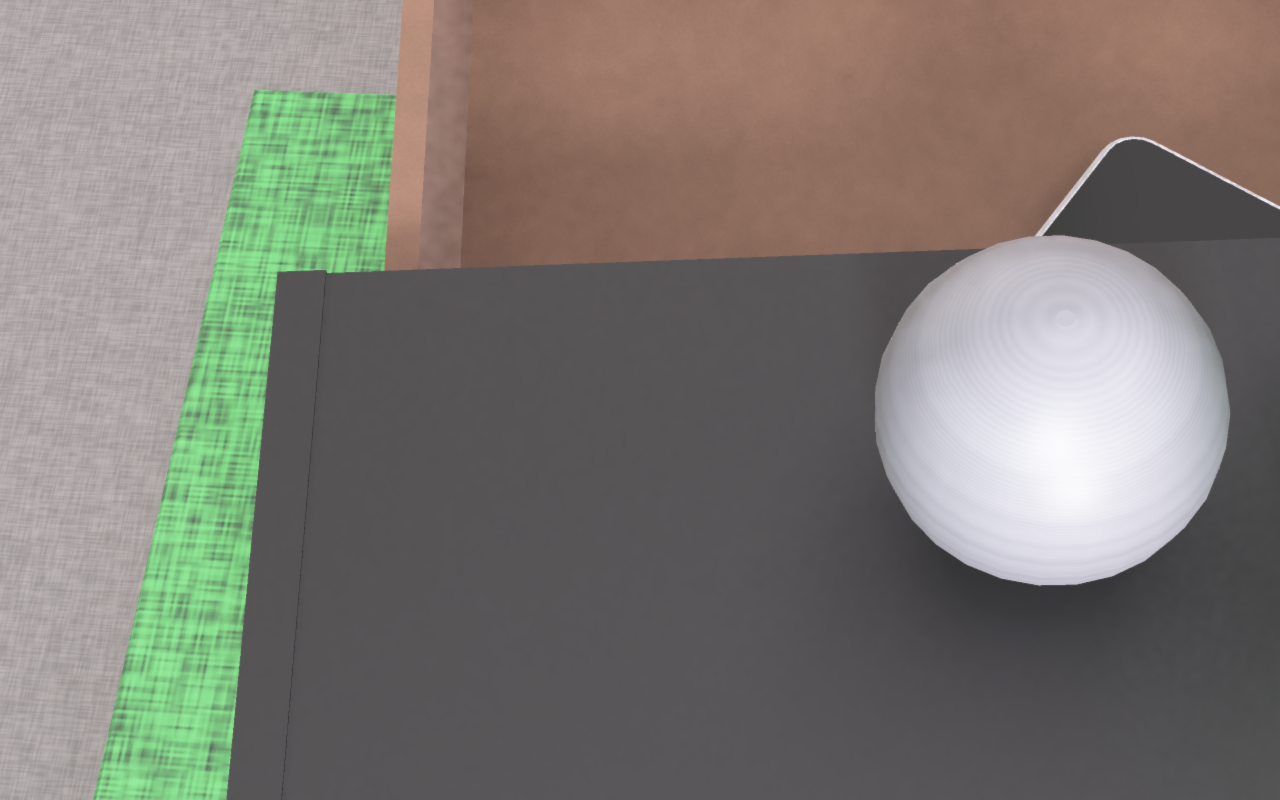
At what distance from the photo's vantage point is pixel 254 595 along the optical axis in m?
0.46

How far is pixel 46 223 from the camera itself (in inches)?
83.60

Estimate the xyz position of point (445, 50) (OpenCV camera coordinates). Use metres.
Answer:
(-0.051, -0.091, 0.591)

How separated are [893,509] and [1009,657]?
3.9 centimetres

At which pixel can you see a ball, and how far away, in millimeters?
(1051,410), 402 millimeters

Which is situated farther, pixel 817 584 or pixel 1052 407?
pixel 817 584

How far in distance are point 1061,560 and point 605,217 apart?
0.23 m

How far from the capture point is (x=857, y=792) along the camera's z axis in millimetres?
435

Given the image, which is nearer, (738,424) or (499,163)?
(738,424)

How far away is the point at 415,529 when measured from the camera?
1.540 ft

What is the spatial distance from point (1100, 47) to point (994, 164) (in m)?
0.05

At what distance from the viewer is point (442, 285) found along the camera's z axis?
499mm

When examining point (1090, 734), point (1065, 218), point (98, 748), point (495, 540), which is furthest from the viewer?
point (98, 748)

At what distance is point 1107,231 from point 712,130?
11.1cm

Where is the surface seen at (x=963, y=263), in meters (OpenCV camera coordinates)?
(0.061, -0.026, 0.429)

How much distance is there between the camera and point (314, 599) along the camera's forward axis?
463mm

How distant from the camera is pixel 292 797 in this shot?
44.2 centimetres

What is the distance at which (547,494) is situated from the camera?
1.547 ft
